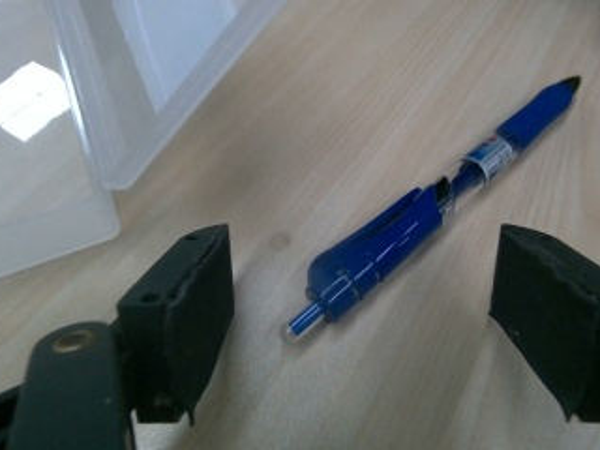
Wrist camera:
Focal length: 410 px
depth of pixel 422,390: 9.8 centimetres
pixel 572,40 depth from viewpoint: 17.9 centimetres
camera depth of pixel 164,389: 6.6 centimetres
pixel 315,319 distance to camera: 10.3 centimetres
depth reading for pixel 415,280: 11.4 centimetres
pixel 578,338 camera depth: 6.4 centimetres
